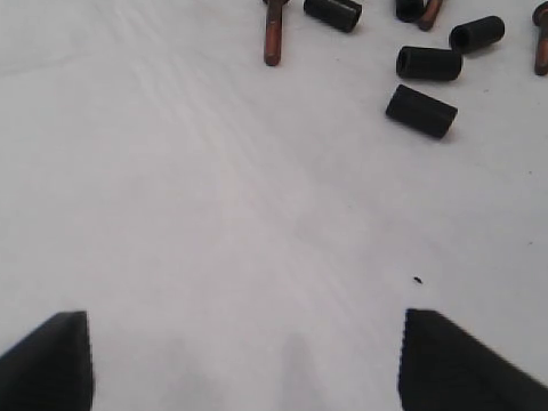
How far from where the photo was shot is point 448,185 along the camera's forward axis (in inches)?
11.49

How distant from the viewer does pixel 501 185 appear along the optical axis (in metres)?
0.300

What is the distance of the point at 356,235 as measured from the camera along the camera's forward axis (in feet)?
0.849

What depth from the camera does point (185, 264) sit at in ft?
0.760

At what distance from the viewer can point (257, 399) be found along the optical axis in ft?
0.662

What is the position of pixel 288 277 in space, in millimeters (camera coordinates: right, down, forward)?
(6, 30, 237)

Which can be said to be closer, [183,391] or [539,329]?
[183,391]

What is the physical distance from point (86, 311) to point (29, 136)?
98mm

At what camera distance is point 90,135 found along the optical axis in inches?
10.52

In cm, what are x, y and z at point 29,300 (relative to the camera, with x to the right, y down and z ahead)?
(-9.2, 3.6, 20.9)

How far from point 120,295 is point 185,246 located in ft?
0.114

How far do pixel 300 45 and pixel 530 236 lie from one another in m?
0.169

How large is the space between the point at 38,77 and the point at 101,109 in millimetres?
40

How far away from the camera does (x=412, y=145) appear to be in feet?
1.006

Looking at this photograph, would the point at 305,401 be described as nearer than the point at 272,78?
Yes

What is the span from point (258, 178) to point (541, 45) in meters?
0.236

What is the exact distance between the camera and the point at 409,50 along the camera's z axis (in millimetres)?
337

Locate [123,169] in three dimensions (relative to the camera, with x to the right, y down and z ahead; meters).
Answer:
(-0.070, -0.017, 0.258)

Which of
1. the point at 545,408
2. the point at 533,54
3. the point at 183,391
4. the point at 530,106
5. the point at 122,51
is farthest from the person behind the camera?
the point at 533,54

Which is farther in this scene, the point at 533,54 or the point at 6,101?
the point at 533,54

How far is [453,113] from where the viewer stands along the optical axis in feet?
1.007

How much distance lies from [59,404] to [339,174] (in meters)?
0.203

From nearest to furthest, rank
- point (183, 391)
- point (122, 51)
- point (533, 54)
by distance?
point (183, 391), point (122, 51), point (533, 54)
